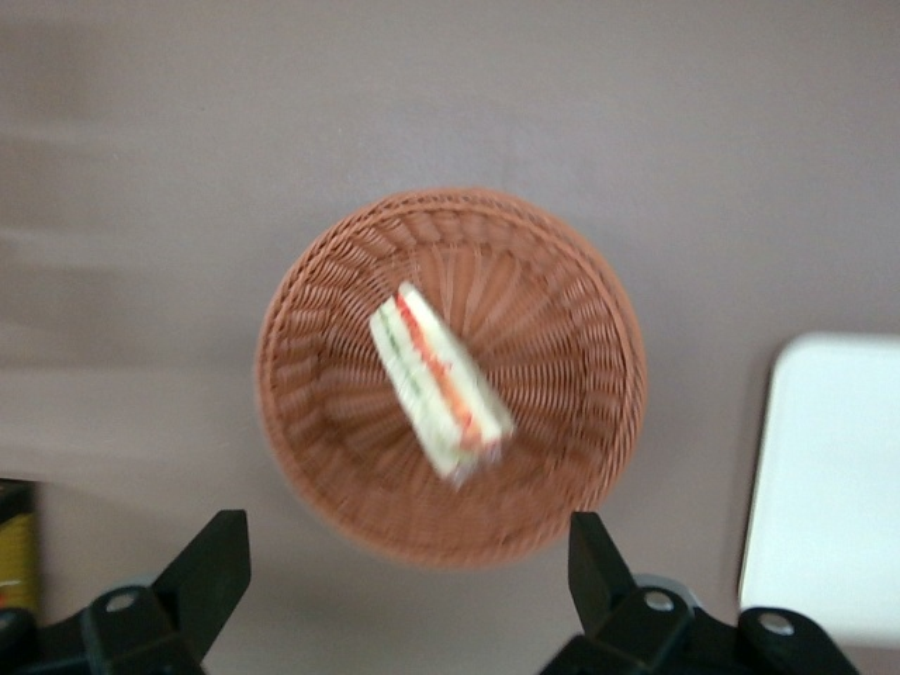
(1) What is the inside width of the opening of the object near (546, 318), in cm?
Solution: 27.3
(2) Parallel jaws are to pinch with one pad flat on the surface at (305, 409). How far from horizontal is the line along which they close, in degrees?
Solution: 32
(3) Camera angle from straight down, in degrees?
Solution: 9
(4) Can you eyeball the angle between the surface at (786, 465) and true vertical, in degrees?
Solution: 90
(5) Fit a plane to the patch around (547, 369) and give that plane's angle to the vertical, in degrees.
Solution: 86
